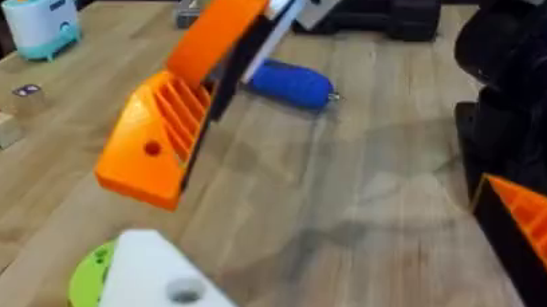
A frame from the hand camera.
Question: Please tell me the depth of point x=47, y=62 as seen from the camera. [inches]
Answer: 30.3 inches

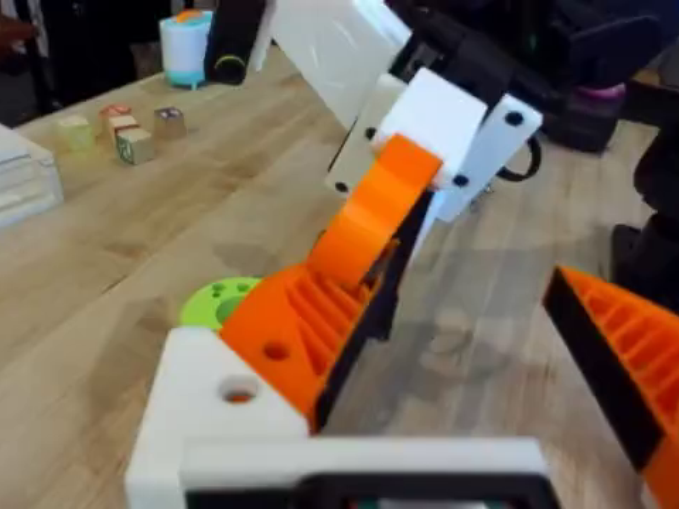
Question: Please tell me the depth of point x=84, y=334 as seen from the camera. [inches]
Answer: 14.5 inches

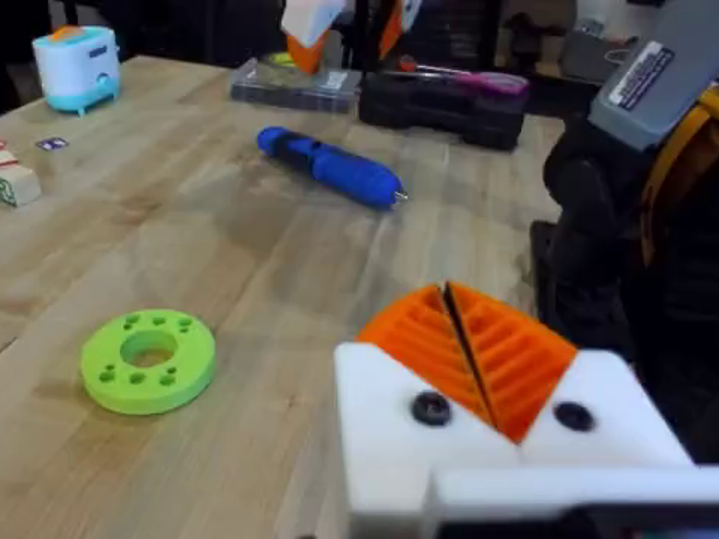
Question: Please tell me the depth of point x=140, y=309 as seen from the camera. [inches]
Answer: 16.7 inches

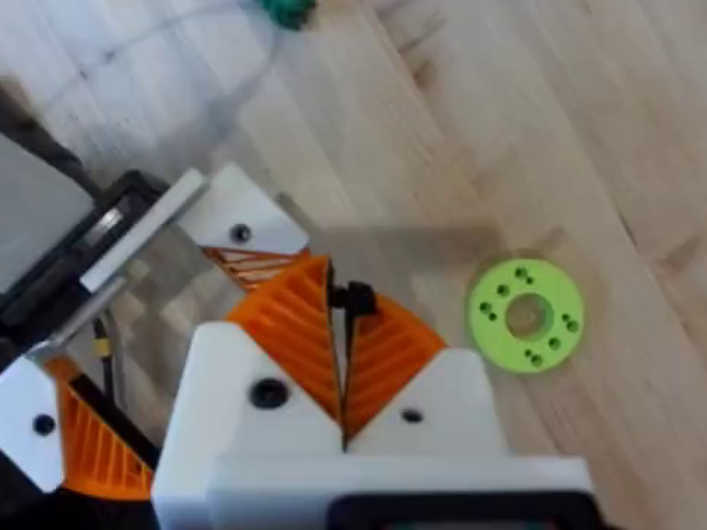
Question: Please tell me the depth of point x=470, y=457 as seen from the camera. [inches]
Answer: 4.6 inches

